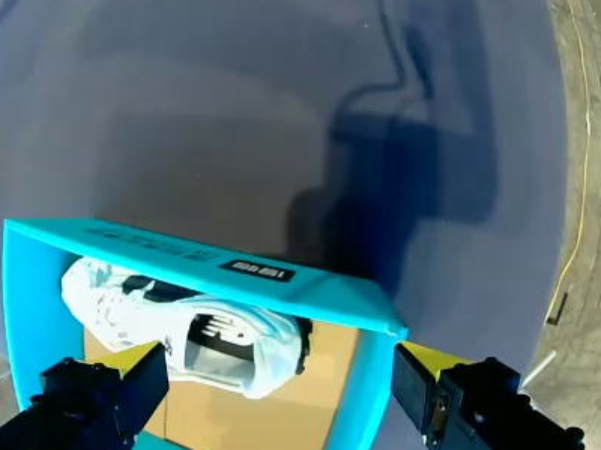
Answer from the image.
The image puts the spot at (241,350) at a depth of 282 mm.
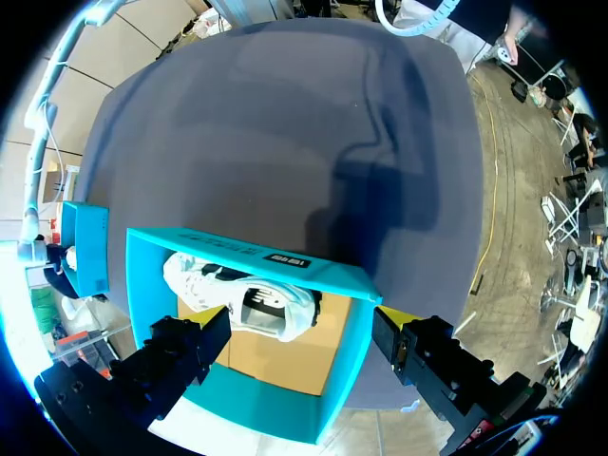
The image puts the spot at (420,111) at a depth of 287 mm.
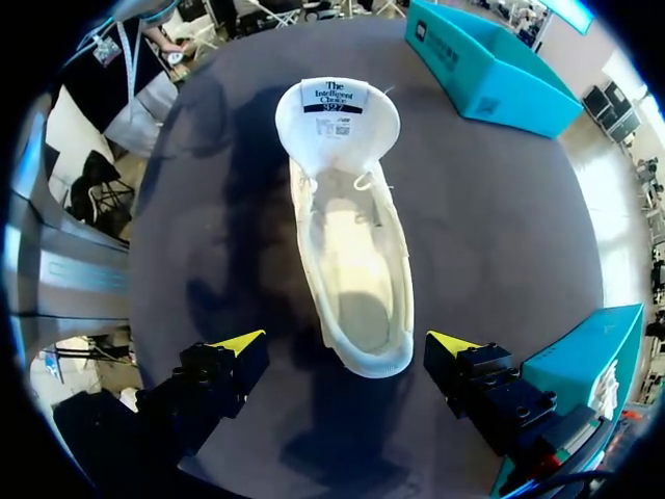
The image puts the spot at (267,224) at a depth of 259 mm.
